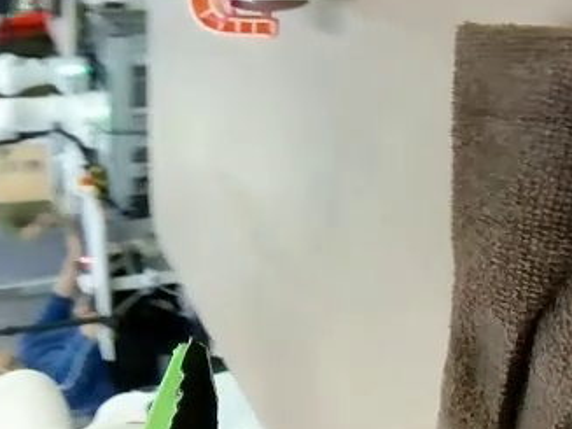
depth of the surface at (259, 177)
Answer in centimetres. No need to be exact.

44 centimetres

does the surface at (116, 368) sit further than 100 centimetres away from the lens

Yes

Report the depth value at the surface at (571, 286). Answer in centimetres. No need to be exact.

13 centimetres

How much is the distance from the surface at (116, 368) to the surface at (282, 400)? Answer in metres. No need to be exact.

2.04 metres

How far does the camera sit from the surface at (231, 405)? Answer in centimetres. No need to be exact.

73 centimetres

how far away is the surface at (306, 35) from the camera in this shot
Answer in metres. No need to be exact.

0.35 metres

